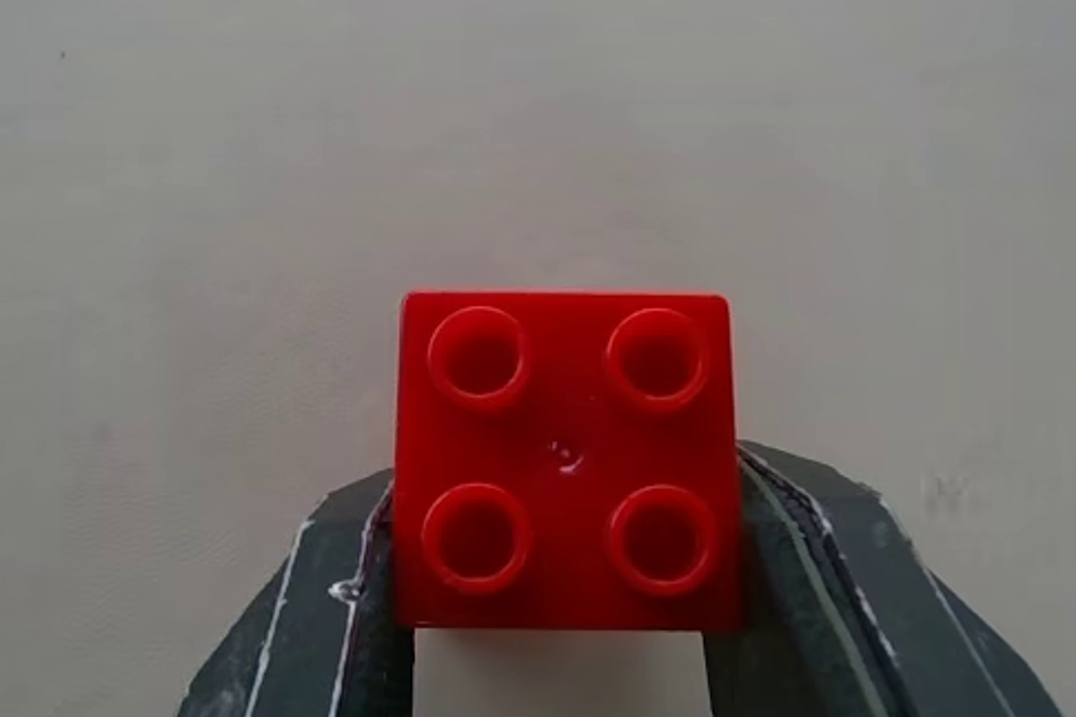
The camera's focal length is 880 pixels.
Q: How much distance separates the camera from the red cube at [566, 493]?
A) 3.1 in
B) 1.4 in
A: A) 3.1 in
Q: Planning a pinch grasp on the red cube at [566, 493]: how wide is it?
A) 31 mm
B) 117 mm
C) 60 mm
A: A) 31 mm
